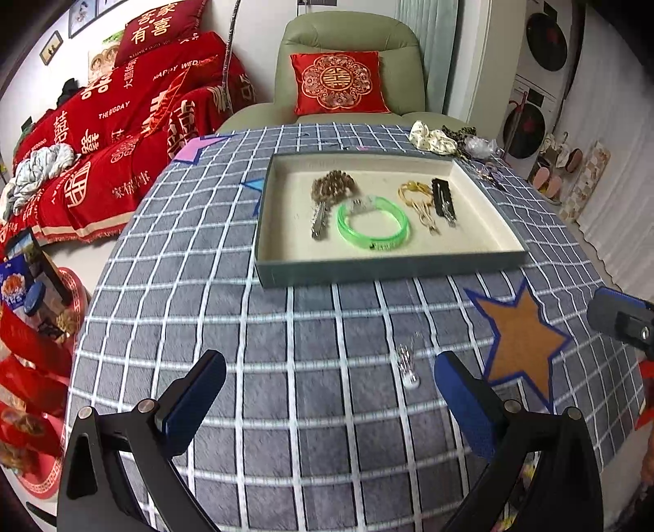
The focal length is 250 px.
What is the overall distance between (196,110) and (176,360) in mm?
937

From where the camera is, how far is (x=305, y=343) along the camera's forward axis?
190 mm

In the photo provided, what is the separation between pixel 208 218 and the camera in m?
0.282

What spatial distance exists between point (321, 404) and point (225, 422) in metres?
0.071

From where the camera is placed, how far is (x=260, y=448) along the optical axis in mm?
140

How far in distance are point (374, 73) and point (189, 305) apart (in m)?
1.215

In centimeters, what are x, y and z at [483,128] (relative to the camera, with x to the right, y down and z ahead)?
(84.6, -83.4, 101.0)

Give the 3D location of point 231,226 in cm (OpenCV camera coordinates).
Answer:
(-11.5, -6.2, 27.3)

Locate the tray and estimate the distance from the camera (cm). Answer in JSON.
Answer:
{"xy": [388, 268], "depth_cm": 21.5}

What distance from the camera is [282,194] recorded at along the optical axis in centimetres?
30.6

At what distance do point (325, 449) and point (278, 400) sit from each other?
49mm

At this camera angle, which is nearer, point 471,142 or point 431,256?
point 431,256

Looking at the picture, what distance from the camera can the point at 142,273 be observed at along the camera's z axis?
22.6 centimetres

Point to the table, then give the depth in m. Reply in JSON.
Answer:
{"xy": [285, 409], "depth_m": 0.159}

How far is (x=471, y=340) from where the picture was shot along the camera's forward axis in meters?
0.193

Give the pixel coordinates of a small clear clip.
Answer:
(408, 361)

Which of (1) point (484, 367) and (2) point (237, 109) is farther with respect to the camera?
(2) point (237, 109)

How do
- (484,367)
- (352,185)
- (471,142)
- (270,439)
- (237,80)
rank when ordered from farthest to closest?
(237,80) → (471,142) → (352,185) → (484,367) → (270,439)

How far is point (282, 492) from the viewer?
121 millimetres

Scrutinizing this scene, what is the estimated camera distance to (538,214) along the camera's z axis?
1.094 ft
